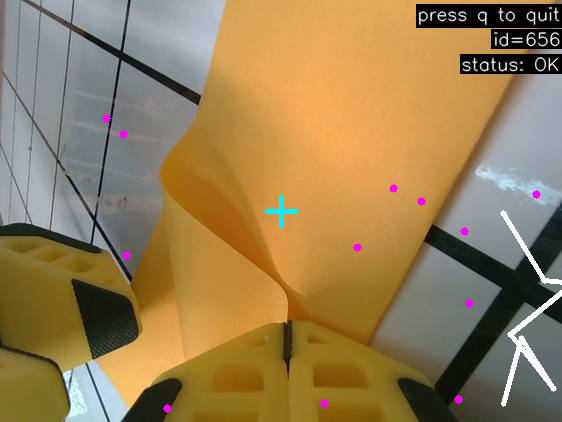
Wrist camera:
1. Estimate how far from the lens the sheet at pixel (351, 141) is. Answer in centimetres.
Around 8.1 cm.
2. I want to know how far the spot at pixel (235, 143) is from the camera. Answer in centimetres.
Around 11.1 cm.
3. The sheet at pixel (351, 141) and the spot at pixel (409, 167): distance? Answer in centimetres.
Around 1.5 cm.
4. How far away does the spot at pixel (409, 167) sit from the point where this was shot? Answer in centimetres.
Around 7.3 cm.
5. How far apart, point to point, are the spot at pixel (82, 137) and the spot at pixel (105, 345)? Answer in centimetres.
Around 16.4 cm.
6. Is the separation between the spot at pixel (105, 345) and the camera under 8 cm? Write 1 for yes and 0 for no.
0
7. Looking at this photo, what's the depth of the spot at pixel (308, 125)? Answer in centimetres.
Around 9.0 cm.
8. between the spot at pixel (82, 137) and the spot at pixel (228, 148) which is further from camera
The spot at pixel (82, 137).
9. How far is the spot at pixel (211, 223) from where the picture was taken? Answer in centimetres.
Around 12.1 cm.
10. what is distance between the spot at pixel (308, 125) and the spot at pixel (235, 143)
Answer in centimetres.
Around 3.0 cm.
